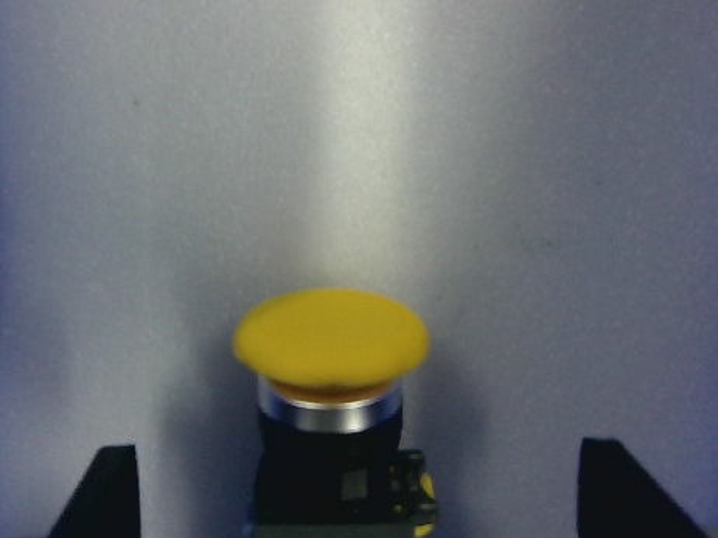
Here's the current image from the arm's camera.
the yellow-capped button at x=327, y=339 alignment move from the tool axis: Left 1 centimeter, up 3 centimeters
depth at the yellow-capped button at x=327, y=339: 15 centimeters
